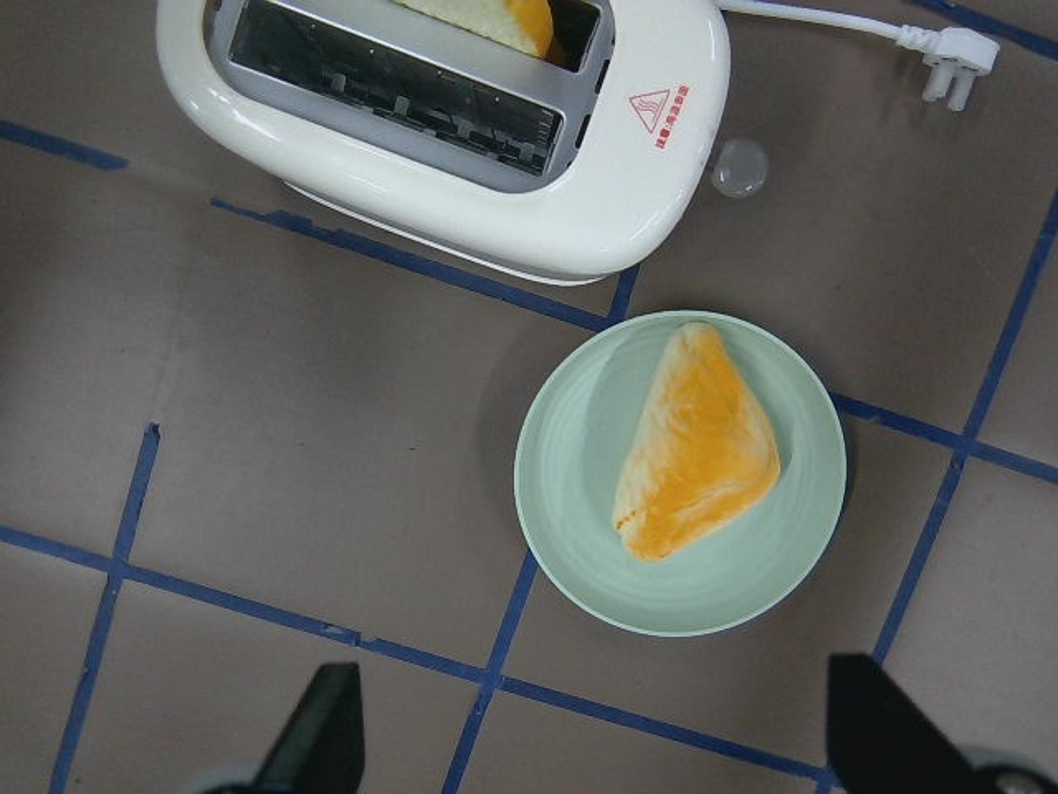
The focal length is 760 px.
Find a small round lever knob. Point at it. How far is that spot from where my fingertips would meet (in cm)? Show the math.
Where the fingertips would meet: pixel (590, 679), depth ≈ 16.0 cm
Small round lever knob: pixel (741, 166), depth ≈ 32.2 cm
Ahead = object depth - fingertip depth = 32.2 - 16.0 = 16.2 cm
Right of the fingertips ≈ 7.5 cm
Down from the fingertips ≈ -15.5 cm
Straight-line distance = √(ahead² + right² + down²) = √(16.2² + 7.5² + (-15.5)²) = 23.6 cm
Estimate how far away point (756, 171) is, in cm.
32.2
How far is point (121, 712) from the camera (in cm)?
48.7
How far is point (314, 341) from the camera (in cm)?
46.1
